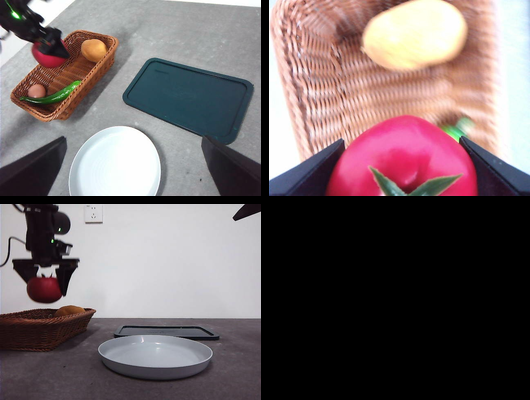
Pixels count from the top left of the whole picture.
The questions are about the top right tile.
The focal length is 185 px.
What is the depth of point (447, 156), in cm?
8.4
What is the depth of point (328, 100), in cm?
20.9
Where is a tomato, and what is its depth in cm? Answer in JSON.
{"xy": [403, 159], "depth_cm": 8.0}
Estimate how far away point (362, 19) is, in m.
0.20
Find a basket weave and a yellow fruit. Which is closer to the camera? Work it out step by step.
Basket weave: pixel (330, 102), depth: about 21.2 cm
Yellow fruit: pixel (414, 33), depth: about 15.5 cm
Depths: 15.5 < 21.2
Closer: yellow fruit
